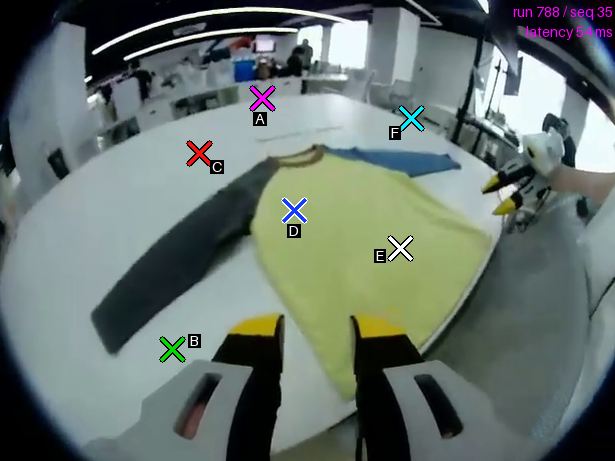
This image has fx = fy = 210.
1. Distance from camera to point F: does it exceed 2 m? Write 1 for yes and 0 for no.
1
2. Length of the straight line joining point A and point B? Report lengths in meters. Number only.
2.537
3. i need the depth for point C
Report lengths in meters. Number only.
0.489
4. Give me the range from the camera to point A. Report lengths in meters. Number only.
2.055
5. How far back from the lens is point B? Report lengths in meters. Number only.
0.167
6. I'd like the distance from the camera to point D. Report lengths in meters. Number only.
0.327
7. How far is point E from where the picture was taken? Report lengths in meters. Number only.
0.280
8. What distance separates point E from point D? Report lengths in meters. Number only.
0.170
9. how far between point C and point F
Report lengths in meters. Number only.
4.770
